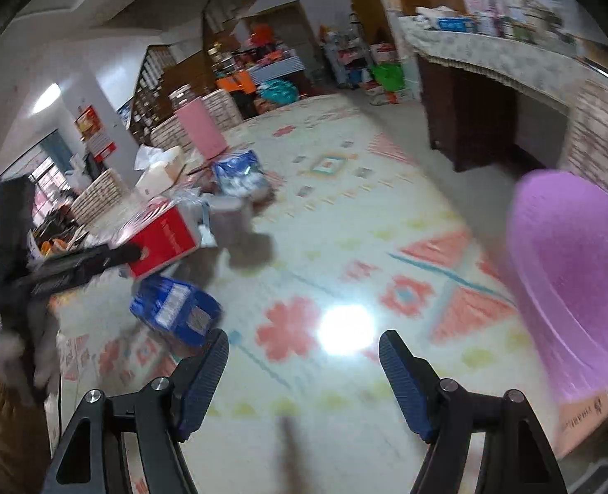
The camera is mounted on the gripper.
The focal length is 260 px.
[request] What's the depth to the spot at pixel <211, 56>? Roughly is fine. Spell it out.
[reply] Seven feet.
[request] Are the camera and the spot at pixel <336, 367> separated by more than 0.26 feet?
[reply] Yes.
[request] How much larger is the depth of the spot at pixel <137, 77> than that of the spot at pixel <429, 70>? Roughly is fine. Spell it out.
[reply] Six feet.
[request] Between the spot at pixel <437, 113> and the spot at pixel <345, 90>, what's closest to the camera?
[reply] The spot at pixel <437, 113>.
